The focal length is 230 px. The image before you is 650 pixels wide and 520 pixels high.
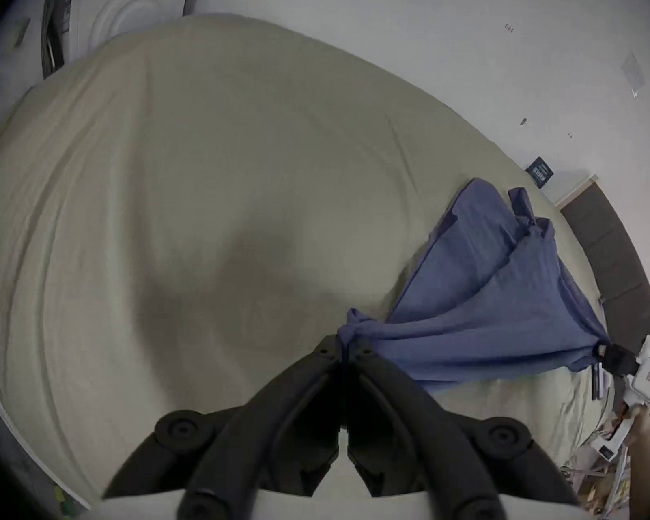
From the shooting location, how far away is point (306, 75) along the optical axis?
32.9 centimetres

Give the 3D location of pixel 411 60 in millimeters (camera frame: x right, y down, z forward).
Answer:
(313, -760, 609)

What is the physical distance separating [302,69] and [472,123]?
2.706 ft

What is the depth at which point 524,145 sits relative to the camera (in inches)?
28.24

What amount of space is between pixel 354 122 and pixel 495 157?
0.60 metres

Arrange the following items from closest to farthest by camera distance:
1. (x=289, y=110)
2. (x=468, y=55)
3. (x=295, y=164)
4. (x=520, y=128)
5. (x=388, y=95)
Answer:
1. (x=295, y=164)
2. (x=289, y=110)
3. (x=388, y=95)
4. (x=468, y=55)
5. (x=520, y=128)

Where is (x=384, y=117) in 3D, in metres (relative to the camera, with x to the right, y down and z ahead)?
(0.100, -0.245, 0.337)

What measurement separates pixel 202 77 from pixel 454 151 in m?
0.48

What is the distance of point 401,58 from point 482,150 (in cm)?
49.2

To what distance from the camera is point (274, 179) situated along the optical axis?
18.7cm

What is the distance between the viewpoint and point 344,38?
0.60 m

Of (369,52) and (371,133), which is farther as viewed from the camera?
(369,52)

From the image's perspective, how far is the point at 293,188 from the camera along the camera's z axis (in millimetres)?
191

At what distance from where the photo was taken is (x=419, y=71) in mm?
638

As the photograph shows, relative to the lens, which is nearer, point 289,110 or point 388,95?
point 289,110

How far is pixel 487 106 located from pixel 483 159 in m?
0.48

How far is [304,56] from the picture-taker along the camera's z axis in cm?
39.8

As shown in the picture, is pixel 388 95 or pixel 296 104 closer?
pixel 296 104

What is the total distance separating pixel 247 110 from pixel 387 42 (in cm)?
79.5

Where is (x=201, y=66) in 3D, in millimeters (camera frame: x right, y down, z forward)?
(-207, -297, 243)

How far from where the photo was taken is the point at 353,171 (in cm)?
22.7

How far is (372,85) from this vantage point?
1.407ft

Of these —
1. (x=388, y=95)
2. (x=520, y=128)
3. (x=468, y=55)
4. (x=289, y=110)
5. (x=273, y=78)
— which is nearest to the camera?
(x=289, y=110)
